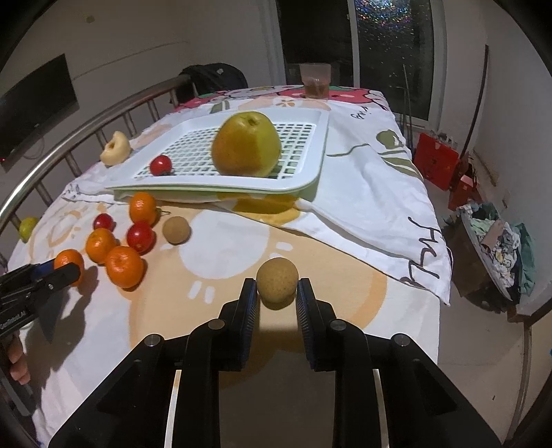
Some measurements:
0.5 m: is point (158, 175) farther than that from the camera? nope
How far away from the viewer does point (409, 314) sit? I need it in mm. approximately 117 mm
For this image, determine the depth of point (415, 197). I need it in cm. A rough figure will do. approximately 18 cm
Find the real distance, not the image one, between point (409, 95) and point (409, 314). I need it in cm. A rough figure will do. approximately 209 cm
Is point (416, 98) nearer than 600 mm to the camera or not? nope
